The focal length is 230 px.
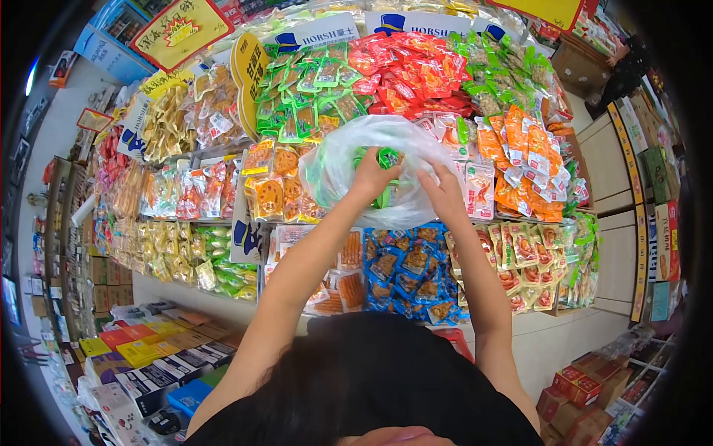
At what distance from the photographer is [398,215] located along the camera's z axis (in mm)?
405

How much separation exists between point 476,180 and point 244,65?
629mm

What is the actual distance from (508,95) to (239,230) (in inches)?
30.29

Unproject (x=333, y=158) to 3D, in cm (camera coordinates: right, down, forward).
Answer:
(-2.5, -13.1, 41.4)

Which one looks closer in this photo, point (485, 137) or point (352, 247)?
point (485, 137)

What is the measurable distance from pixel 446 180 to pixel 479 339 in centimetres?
27.7

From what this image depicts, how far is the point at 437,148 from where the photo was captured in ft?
1.087

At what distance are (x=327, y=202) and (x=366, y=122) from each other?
0.175 m

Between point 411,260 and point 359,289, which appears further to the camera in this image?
point 359,289

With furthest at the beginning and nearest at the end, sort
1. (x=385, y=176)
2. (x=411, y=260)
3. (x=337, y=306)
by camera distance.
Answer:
(x=337, y=306) > (x=411, y=260) > (x=385, y=176)

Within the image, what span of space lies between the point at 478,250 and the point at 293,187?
0.402 m

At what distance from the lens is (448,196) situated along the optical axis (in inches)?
12.99

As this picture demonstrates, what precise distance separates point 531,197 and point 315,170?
19.85 inches

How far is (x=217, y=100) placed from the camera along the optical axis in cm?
51.6

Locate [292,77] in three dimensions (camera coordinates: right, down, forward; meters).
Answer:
(-0.139, -0.382, 0.472)

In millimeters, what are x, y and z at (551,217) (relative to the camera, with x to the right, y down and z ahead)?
(509, -29, 395)

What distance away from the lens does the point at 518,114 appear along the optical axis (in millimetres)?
383

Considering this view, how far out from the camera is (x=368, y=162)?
0.394 metres

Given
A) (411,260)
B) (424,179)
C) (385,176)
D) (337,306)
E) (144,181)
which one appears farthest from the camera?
(144,181)

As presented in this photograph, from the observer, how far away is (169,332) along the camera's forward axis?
112.0 centimetres

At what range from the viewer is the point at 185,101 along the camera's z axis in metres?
0.544

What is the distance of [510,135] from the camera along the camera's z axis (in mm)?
388

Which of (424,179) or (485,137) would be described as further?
(485,137)
